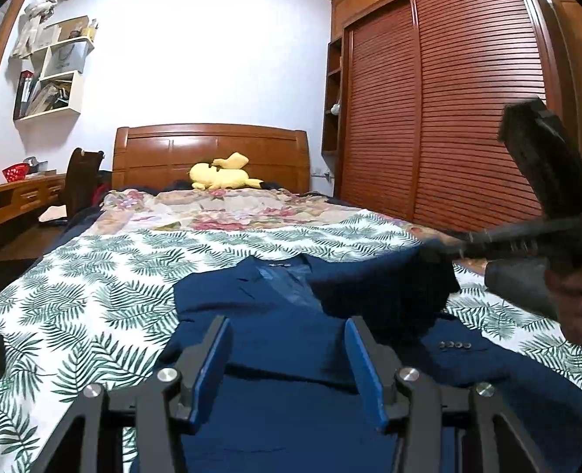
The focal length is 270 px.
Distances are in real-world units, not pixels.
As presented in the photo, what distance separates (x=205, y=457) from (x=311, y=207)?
1374 millimetres

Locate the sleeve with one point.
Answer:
[384, 289]

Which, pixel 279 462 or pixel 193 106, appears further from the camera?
pixel 193 106

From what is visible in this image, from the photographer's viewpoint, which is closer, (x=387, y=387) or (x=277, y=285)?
(x=387, y=387)

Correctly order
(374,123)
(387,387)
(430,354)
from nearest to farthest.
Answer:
(387,387), (430,354), (374,123)

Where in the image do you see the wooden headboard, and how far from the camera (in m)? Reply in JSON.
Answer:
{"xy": [209, 149], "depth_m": 1.772}

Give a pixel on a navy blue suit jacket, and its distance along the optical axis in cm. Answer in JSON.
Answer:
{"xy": [288, 382], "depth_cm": 26.2}

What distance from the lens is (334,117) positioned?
204.2cm

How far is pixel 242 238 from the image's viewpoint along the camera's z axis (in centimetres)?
85.4

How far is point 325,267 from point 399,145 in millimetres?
1014

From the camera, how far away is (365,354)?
8.8cm

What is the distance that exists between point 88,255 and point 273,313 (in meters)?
0.58

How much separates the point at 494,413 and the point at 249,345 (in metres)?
0.30

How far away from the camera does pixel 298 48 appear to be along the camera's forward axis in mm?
1890

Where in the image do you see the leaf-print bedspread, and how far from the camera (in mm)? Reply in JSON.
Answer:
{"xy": [87, 294], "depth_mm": 393}

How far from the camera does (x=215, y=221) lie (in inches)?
43.38

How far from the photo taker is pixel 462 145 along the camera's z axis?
91.3cm

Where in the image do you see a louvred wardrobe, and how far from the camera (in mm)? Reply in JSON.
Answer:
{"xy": [446, 106], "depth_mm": 956}

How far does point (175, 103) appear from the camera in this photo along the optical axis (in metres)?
1.68

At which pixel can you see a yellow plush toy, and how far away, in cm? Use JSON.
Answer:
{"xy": [223, 174], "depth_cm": 167.1}

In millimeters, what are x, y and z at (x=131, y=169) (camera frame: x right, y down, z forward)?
(-1089, -478, 1571)

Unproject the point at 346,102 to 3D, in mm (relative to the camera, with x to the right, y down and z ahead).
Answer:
(386, -941, 1690)

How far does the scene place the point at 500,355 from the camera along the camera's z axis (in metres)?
0.27
